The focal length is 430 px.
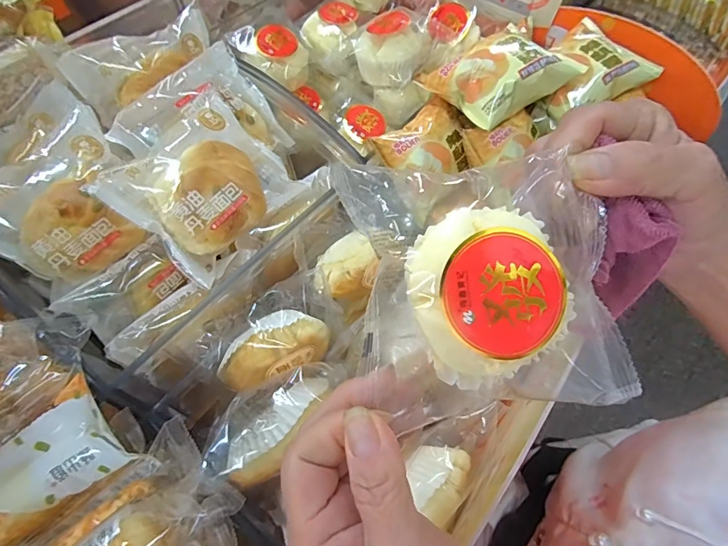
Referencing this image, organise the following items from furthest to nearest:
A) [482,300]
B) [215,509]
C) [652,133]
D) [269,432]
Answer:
[269,432] → [215,509] → [652,133] → [482,300]

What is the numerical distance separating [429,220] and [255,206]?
175mm

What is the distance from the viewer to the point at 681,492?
0.742ft

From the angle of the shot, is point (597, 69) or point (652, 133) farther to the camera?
point (597, 69)

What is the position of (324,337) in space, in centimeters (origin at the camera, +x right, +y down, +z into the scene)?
(-3.7, 6.0, 39.7)

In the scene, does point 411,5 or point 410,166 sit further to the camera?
point 411,5

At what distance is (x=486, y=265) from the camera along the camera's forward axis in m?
0.16

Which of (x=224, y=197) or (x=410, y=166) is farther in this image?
(x=410, y=166)

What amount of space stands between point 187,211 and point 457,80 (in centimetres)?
28.0

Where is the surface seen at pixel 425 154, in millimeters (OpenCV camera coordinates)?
(60, -116, 420)

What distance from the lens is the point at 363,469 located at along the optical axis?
0.17m

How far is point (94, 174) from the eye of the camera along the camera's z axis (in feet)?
1.26

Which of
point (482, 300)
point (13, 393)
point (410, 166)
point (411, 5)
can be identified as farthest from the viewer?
point (411, 5)

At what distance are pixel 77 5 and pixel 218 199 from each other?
17.65 inches

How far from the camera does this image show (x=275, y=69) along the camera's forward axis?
488 millimetres

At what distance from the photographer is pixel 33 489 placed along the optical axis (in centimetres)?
24.4

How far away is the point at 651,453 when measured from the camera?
0.27m

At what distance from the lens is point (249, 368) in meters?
0.36

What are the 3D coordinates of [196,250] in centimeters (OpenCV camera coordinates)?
(-15.0, -2.0, 38.4)

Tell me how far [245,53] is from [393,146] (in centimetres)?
22.2

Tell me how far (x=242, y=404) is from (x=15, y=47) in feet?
1.21

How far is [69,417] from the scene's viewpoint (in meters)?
0.27

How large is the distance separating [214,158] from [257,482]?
10.91 inches
